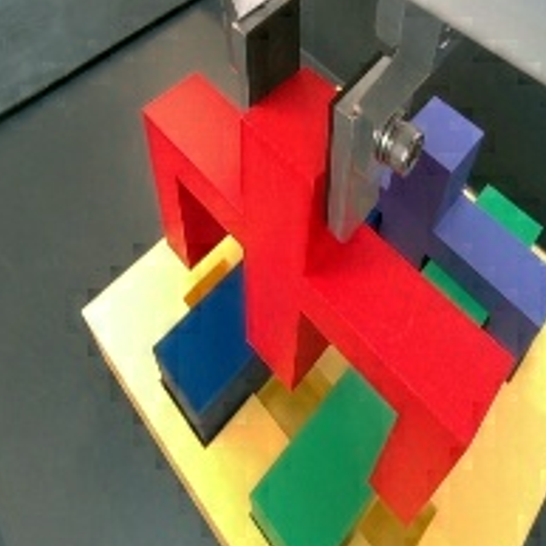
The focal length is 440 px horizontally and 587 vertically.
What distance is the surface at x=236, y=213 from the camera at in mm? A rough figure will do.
167
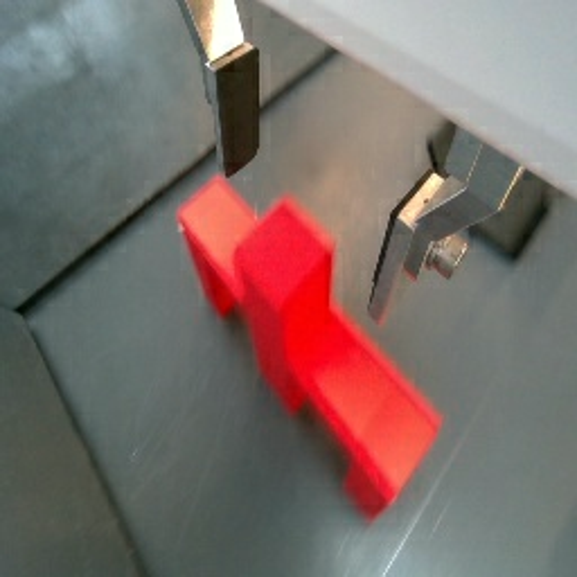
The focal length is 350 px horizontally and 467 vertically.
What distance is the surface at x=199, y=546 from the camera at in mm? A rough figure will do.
192
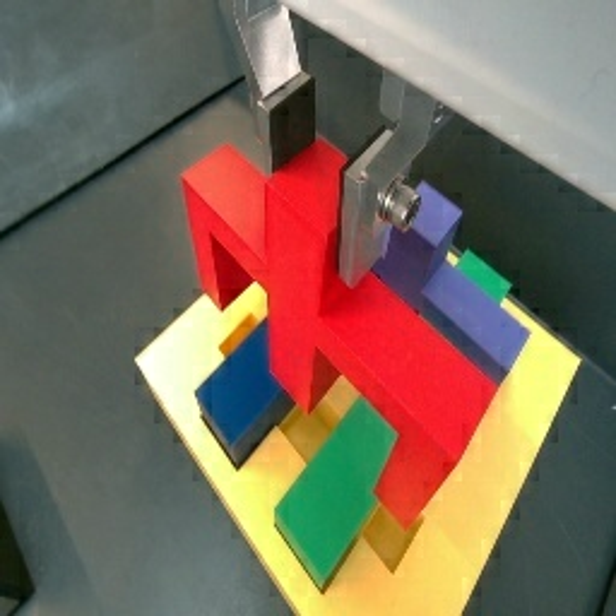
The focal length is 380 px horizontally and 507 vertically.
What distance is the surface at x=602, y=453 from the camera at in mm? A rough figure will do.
298
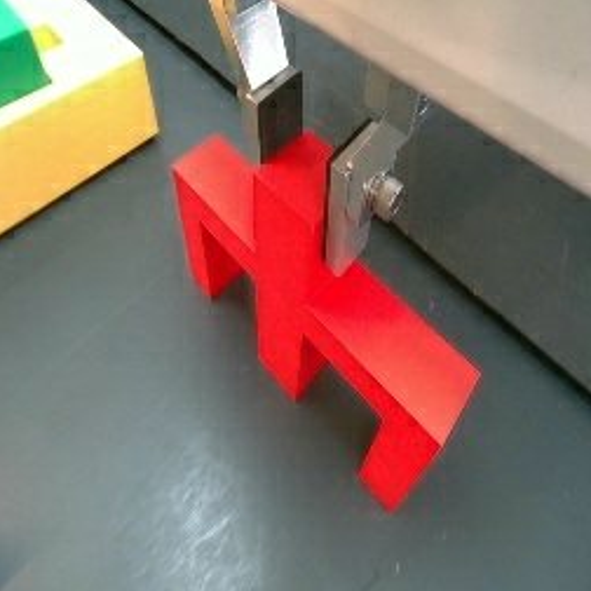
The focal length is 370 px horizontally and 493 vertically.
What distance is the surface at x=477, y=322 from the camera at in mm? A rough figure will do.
235
